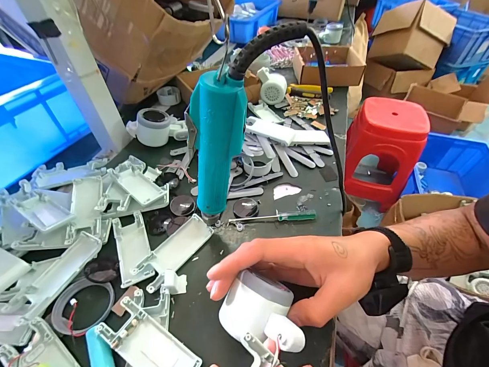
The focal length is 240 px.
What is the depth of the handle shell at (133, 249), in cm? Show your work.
Opposite edges: (117, 217), (129, 286)
Actual span ≈ 9.2 cm
Span in the image = sqrt((129 - 117)^2 + (286 - 217)^2) = 70 px
Distance from the camera = focal length * actual span / span in the image = 240 * 9.2 / 70 = 31.5 cm
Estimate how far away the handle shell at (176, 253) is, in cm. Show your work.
Opposite edges: (134, 283), (204, 222)
Actual span ≈ 12.0 cm
Span in the image = sqrt((204 - 134)^2 + (283 - 222)^2) = 93 px
Distance from the camera = focal length * actual span / span in the image = 240 * 12.0 / 93 = 31.0 cm
